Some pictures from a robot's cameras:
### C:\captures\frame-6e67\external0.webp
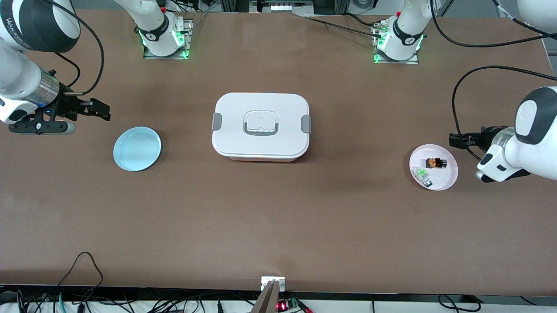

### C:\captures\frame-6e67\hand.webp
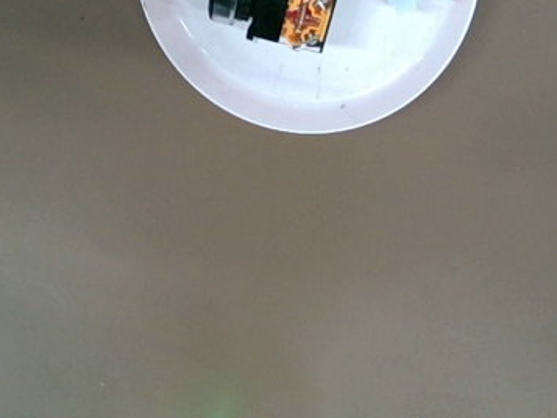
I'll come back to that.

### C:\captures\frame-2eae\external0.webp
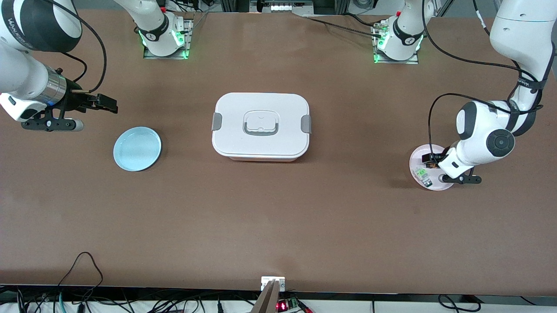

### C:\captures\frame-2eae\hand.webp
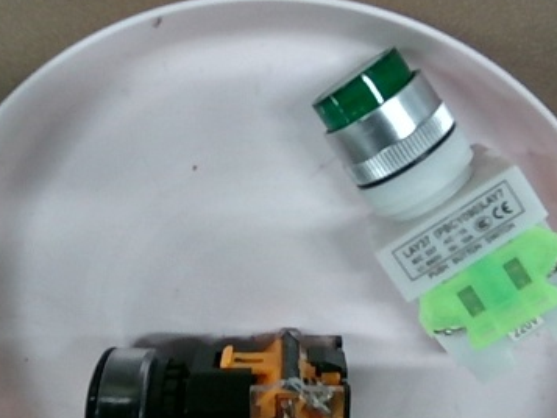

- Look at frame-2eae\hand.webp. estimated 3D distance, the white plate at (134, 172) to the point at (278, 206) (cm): 4
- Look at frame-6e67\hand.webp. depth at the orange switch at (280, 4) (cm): 32
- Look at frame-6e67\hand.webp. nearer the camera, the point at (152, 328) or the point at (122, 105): point at (122, 105)
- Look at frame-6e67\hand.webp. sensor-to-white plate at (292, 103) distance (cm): 38
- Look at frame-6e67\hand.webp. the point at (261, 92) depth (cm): 38
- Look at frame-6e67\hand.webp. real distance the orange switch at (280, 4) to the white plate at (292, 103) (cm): 8
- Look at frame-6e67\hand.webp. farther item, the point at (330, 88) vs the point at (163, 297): point at (163, 297)
